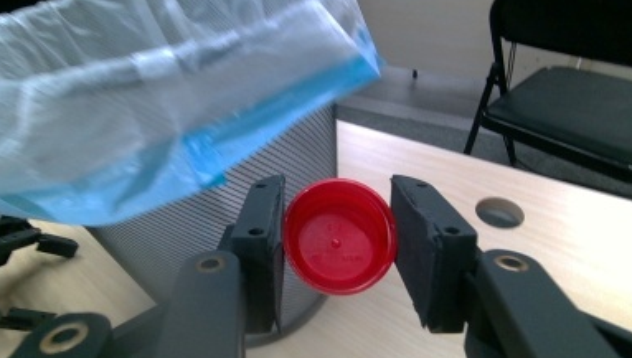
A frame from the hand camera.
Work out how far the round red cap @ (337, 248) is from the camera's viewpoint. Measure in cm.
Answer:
Close to 10.0 centimeters.
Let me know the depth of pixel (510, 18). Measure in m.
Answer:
It's 0.867 meters away.
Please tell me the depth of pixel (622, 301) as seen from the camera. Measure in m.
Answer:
Depth: 0.319 meters.
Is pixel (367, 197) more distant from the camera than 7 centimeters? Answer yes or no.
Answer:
yes
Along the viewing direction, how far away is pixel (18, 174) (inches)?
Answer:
Close to 5.5 inches.
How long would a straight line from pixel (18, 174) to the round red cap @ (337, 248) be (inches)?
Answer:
The distance is about 5.2 inches.
